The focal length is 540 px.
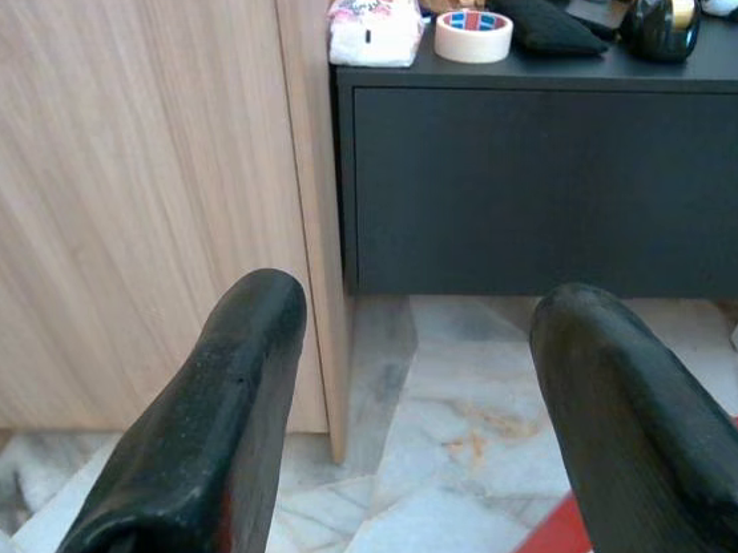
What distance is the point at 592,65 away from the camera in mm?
641

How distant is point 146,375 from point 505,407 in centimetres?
59.0

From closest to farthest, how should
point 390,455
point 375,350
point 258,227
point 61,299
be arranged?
point 258,227
point 61,299
point 390,455
point 375,350

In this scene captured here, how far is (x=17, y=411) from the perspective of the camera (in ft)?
2.590

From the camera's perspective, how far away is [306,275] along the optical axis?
1.949 ft

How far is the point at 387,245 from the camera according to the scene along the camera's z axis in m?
0.774

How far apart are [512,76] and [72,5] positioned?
43.5cm

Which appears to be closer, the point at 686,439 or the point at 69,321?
the point at 686,439

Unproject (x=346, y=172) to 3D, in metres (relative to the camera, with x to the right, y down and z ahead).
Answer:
(-0.028, -0.133, 0.694)

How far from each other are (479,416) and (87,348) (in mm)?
619

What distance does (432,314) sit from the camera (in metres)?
1.116

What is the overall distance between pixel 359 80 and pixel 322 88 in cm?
6.5

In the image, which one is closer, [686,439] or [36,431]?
[686,439]

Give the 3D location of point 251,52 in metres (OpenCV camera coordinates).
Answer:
(-0.092, -0.177, 0.432)

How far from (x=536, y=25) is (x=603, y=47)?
0.084 m

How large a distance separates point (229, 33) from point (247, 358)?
413 mm

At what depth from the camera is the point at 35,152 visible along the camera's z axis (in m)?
0.500

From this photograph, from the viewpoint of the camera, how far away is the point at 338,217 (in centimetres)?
74.9

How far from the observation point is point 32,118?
1.570 ft

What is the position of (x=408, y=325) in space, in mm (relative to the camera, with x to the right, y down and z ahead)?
(81, 98, 1095)

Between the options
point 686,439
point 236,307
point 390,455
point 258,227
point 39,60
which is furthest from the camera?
point 390,455

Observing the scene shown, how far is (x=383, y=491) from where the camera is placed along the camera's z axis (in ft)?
2.745

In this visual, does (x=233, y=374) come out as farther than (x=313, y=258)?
No
